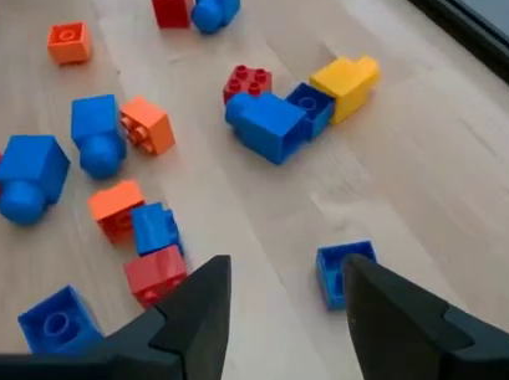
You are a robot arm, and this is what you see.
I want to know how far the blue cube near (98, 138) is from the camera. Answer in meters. approx. 0.28 m
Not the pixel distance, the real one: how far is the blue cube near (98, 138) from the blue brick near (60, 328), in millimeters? approx. 130 mm
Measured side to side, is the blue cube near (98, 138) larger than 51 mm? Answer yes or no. no
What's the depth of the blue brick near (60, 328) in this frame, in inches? approx. 9 in
